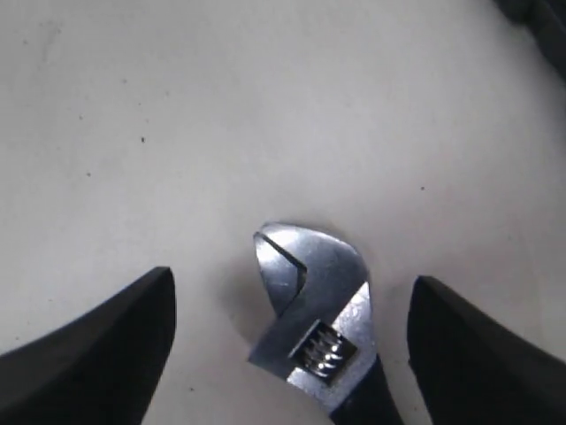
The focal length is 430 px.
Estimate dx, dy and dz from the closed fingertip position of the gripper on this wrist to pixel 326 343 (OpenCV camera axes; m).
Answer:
(0.013, 0.014, 0.021)

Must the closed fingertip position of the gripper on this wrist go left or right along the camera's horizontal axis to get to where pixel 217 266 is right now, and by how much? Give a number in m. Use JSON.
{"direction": "left", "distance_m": 0.025}

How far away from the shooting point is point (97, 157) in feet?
0.551

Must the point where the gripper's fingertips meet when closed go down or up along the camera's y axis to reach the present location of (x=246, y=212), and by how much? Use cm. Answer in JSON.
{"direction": "up", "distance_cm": 2.7}

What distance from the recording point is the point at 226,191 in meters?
0.160

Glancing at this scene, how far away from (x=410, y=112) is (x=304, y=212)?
51 millimetres

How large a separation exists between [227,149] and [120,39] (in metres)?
0.061

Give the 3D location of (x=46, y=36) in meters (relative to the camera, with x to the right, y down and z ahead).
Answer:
(-0.093, -0.062, 0.175)

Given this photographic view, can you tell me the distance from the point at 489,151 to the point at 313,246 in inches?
2.66

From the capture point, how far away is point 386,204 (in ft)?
0.498

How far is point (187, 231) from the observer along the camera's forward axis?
0.529 ft

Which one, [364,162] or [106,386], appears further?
[364,162]

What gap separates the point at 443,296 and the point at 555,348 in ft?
0.228

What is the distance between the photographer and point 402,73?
0.154 meters

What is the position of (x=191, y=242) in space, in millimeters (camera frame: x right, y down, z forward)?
(-33, 18, 161)

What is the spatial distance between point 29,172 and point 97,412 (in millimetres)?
125

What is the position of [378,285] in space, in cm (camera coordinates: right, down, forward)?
(3.3, 3.2, 15.1)

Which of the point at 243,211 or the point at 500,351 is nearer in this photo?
the point at 500,351

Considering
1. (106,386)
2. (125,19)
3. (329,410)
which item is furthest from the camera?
(125,19)

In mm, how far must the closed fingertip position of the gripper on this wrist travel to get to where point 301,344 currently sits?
27

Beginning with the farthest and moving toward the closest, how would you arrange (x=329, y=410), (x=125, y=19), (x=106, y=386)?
1. (x=125, y=19)
2. (x=329, y=410)
3. (x=106, y=386)

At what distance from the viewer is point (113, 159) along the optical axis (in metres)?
0.167

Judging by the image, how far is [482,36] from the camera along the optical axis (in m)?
0.151

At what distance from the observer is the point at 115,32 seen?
17.0cm

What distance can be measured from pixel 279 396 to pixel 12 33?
0.571 ft

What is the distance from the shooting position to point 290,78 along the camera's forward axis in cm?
15.9

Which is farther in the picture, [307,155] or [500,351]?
[307,155]
